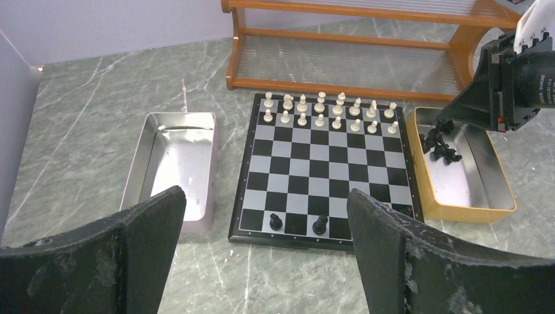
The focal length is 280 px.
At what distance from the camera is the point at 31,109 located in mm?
559

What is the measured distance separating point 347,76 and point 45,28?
0.613m

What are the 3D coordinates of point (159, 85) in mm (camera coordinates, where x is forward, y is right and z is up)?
(572, -239, 149)

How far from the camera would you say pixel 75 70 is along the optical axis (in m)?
0.588

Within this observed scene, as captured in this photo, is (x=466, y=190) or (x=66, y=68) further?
(x=66, y=68)

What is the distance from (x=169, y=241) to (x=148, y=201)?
0.075 ft

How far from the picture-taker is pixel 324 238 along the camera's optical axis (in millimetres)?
394

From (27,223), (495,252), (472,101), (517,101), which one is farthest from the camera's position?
(27,223)

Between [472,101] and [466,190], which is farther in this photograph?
[466,190]

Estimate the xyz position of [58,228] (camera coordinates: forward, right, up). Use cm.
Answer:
(40.8, -31.9, -10.2)

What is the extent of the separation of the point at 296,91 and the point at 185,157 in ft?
0.815

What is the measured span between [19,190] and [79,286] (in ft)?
1.680

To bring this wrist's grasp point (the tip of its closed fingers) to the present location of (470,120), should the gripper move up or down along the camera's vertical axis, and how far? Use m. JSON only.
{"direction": "up", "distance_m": 0.066}

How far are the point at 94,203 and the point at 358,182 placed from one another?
1.347 feet

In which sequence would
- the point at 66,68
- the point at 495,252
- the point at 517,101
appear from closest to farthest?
the point at 495,252 → the point at 517,101 → the point at 66,68

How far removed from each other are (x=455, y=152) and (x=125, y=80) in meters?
0.649

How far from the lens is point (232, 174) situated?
46.4 cm

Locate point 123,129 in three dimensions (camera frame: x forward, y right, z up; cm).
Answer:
(50.9, -27.8, 5.2)

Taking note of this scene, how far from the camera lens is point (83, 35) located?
0.579 meters

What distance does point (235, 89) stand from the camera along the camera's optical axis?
570 millimetres

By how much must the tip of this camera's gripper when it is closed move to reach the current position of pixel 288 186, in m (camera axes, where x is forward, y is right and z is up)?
(0.288, 0.024, -0.025)

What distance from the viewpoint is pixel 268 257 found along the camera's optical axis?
39.5 centimetres

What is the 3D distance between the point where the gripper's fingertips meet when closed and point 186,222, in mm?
263

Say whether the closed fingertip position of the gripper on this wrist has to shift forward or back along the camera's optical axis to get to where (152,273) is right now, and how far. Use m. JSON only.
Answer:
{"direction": "back", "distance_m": 0.038}

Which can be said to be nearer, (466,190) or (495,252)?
(495,252)

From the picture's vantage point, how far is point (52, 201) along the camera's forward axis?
1.413 feet

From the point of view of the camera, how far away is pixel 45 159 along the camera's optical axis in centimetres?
47.0
